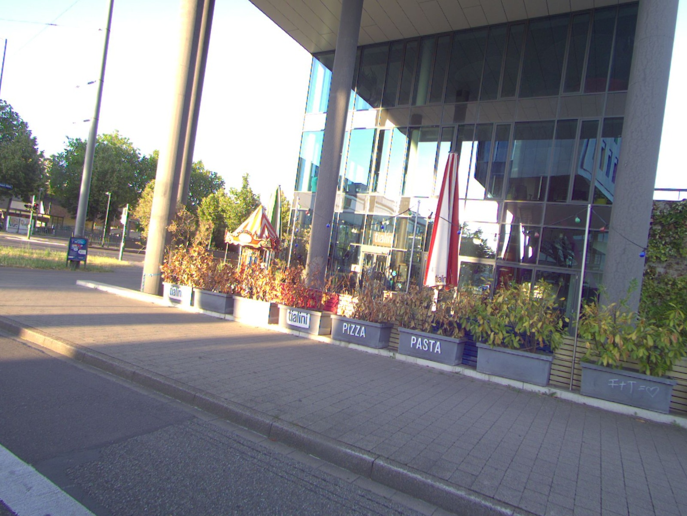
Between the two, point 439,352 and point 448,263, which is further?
point 448,263

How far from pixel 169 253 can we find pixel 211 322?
4358 millimetres

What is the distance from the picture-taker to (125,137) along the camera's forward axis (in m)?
70.5

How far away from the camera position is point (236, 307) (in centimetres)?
882

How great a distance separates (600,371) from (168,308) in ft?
27.8

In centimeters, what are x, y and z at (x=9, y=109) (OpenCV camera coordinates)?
(-4318, -1847, 5701)

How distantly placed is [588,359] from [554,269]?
8721 mm

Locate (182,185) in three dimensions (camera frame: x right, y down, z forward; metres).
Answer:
(-5.15, -2.22, 13.85)

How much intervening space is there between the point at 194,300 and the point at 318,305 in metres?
3.36

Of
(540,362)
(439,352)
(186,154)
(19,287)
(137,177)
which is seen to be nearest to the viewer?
(540,362)

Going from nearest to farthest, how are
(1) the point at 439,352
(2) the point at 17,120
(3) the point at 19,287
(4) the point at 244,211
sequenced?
1. (1) the point at 439,352
2. (3) the point at 19,287
3. (4) the point at 244,211
4. (2) the point at 17,120

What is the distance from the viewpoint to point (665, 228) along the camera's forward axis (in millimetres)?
16132

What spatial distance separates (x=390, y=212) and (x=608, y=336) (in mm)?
12019

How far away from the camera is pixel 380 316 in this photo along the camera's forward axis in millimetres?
7182

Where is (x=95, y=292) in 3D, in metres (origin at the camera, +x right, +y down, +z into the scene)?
(-6.38, 0.85, 11.16)

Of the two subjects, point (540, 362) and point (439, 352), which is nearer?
point (540, 362)

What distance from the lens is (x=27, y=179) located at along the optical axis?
51.6 meters

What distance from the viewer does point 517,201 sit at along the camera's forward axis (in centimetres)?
1433

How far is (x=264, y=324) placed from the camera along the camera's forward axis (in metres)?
8.41

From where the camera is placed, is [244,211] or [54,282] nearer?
[54,282]

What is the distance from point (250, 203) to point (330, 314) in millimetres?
24868

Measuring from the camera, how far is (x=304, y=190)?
1966 cm

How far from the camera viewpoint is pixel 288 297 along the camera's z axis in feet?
26.9
